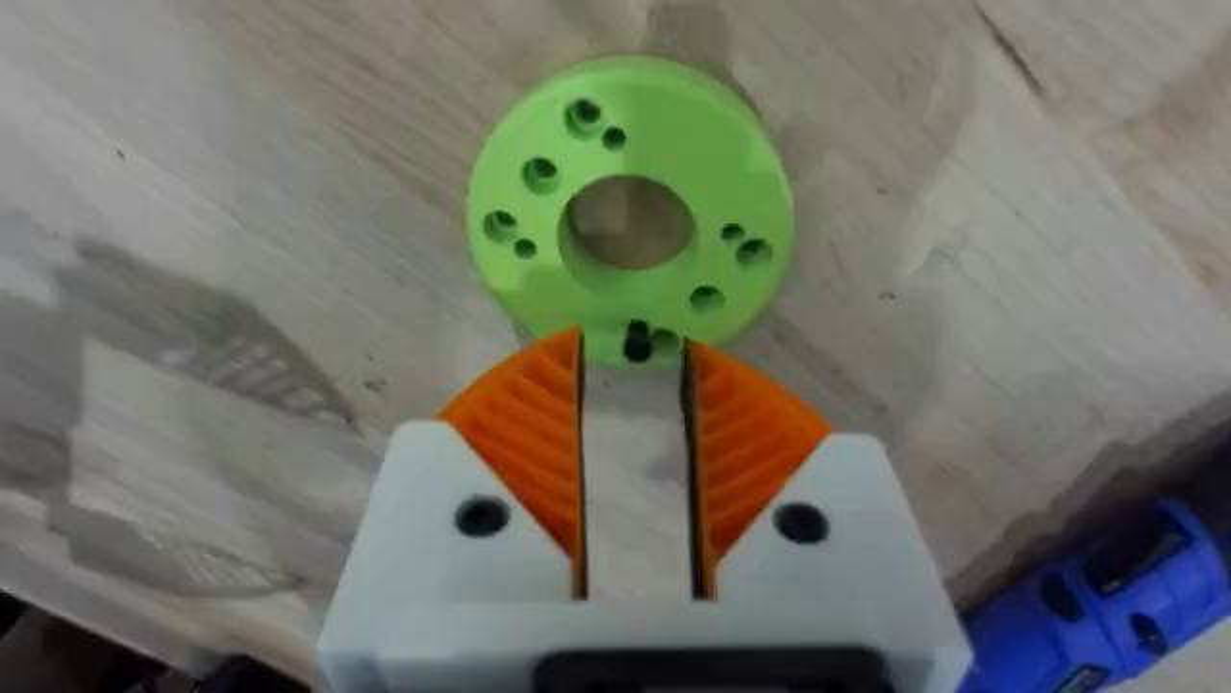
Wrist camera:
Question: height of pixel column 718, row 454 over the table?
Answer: 9.2 centimeters.

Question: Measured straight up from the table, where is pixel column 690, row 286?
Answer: 1.8 centimeters.

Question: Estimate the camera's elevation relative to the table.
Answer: 19.0 centimeters.

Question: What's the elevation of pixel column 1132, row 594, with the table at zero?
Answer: 3.3 centimeters.

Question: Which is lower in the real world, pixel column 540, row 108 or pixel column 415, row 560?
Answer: Pixel column 540, row 108.

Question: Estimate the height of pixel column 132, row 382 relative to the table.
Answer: 0.0 centimeters.

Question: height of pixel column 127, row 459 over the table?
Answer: 0.0 centimeters.

